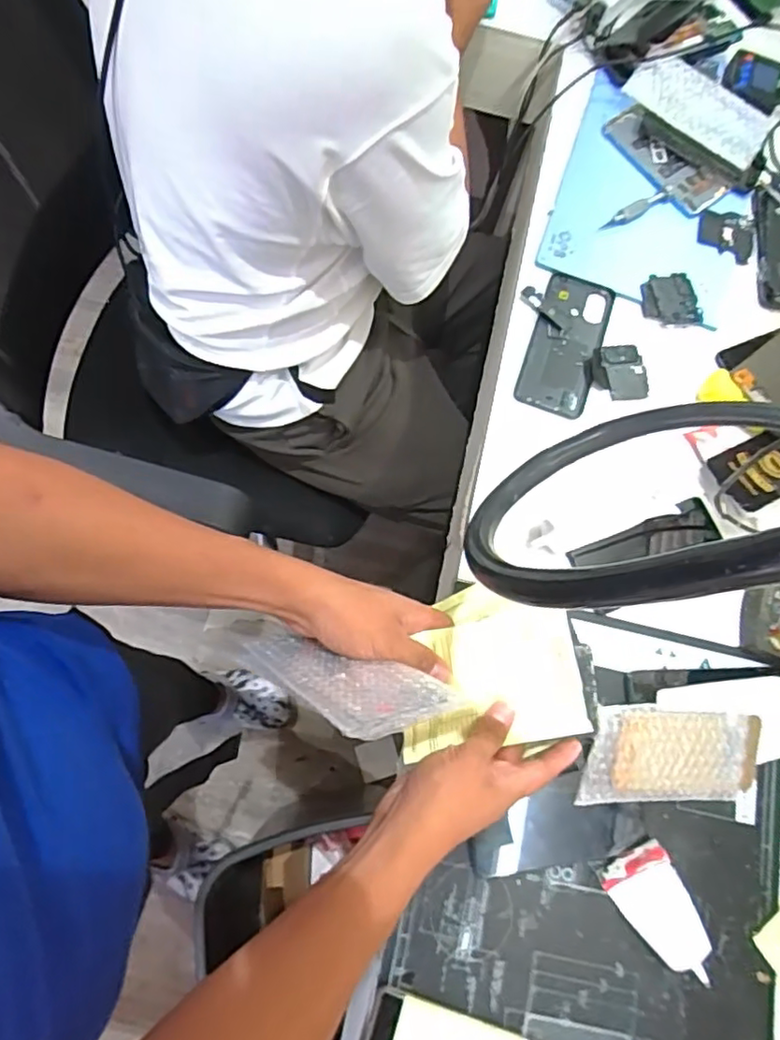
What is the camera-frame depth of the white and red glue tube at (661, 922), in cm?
51.1
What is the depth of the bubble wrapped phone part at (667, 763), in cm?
52.9
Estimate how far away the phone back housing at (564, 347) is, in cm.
65.4
